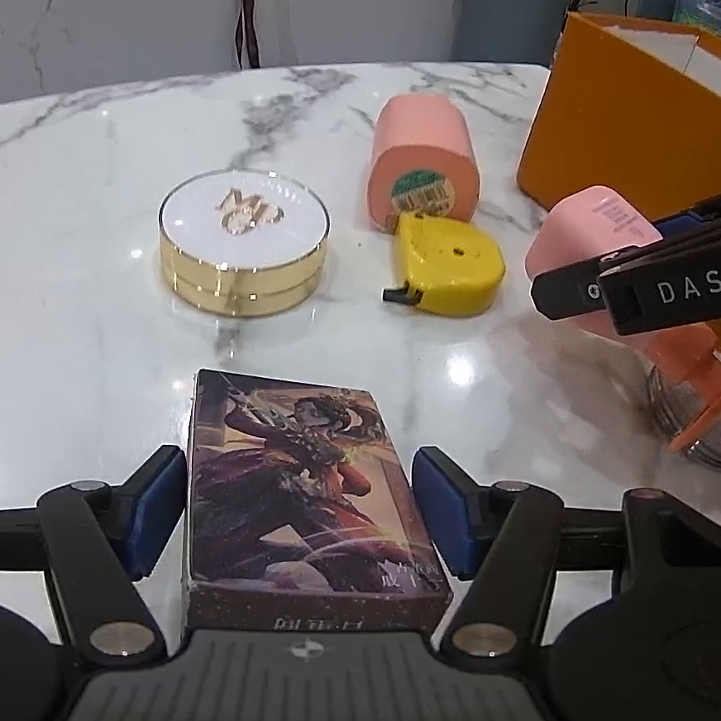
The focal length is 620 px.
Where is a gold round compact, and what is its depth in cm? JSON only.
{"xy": [241, 236], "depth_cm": 25.8}
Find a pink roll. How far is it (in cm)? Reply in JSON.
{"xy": [424, 164], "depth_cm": 28.7}
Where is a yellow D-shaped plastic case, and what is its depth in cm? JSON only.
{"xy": [451, 265], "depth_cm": 27.2}
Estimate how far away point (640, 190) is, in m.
0.293
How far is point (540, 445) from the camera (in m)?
0.230
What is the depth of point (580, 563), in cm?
9.0
